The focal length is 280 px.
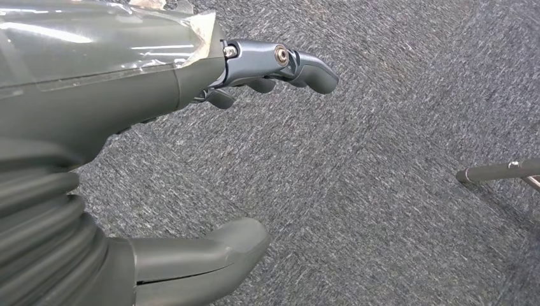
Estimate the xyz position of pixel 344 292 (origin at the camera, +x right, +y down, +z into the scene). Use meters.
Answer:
(0.110, 0.207, 0.412)

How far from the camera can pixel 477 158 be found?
483 mm

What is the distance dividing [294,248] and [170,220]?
187 mm

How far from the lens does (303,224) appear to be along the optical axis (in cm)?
42.0

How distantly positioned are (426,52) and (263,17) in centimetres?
30.8

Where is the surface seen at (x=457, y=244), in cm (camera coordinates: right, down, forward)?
(31.0, 14.8, 45.2)

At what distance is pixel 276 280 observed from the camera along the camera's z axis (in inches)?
15.79

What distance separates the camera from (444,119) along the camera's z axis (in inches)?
19.26

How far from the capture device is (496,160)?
0.487 meters

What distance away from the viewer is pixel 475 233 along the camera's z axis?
459mm

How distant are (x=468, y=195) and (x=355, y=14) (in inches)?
14.88

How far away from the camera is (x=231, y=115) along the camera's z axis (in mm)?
433

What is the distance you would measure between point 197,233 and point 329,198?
208 millimetres

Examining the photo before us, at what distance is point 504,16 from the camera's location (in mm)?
552

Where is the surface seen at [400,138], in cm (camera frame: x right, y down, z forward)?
(22.2, -3.0, 47.1)

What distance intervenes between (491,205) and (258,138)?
421 millimetres

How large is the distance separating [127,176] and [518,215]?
2.147 ft

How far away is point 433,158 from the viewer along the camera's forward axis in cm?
47.3
